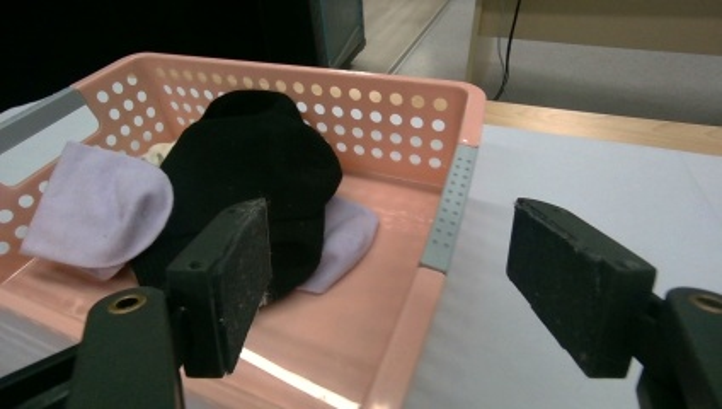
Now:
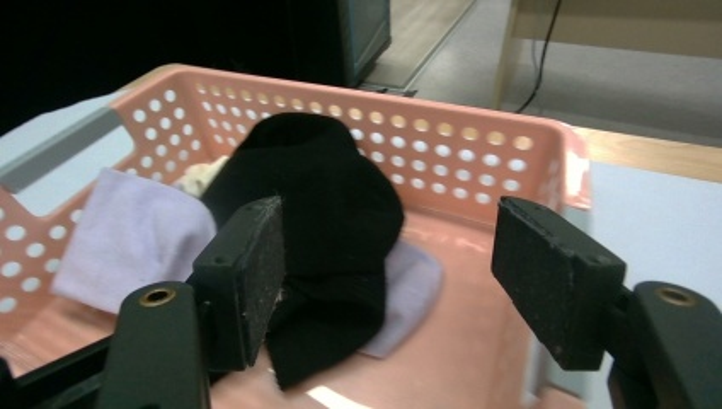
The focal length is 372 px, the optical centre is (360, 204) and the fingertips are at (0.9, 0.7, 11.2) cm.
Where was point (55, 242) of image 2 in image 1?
[23, 210]
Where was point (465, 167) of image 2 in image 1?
[397, 131]
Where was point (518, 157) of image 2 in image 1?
[438, 118]
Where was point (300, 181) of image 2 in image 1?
[248, 146]
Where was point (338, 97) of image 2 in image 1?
[283, 73]
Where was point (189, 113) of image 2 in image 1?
[151, 96]
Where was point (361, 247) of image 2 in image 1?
[300, 197]
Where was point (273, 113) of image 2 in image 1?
[226, 91]
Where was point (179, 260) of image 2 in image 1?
[138, 216]
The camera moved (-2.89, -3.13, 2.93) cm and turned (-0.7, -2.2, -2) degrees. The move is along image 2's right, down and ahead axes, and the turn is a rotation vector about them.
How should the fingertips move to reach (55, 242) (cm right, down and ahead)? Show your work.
In image 1: (23, 210)
Lens distortion: small
Without the rotation = (23, 210) rotated by (0.7, 2.2, 2) degrees = (48, 194)
Disparity in y = 194 − 242 = -48 px
Pixels from centre = 194 − 204 = -10 px
Depth = (focal length × move down − pixels from centre × move ahead) ÷ disparity = (372 × (-3.13) − (-10) × 2.93) ÷ (-48) = (-1164.36 − (-29.3)) ÷ (-48) = -1135.06 ÷ (-48) = 23.6 cm
Right of the camera ≈ -19.6 cm
Down from the camera ≈ 2.5 cm
From the fingertips = (right, down, depth) − fingertips = (-19.6, 2.5, 23.6) − (0.9, 0.7, 11.2) = (-20.5, 1.8, 12.4) cm
Would the fingertips close on that exact spot? no
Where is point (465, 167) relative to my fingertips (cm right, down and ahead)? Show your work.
In image 1: (397, 131)
Lens distortion: small
Without the rotation = (397, 131) rotated by (0.7, 2.2, 2) degrees = (414, 128)
Disparity in x = 414 − 465 = -51 px
Pixels from centre = 414 − 360 = 54 px
Depth = (focal length × move right − pixels from centre × move ahead) ÷ disparity = (372 × (-2.89) − 54 × 2.93) ÷ (-51) = (-1075.08 − 158.22) ÷ (-51) = -1233.3 ÷ (-51) = 24.2 cm
Right of the camera = (x − centre x) × depth ÷ focal length = (465 − 360) × 24.2 ÷ 372 = 6.8 cm
Down from the camera = (y − centre y) × depth ÷ focal length = (167 − 204) × 24.2 ÷ 372 = -2.4 cm
From the fingertips = (right, down, depth) − fingertips = (6.8, -2.4, 24.2) − (0.9, 0.7, 11.2) = (5.9, -3.1, 13.0) cm
Would the fingertips close on that exact spot? no
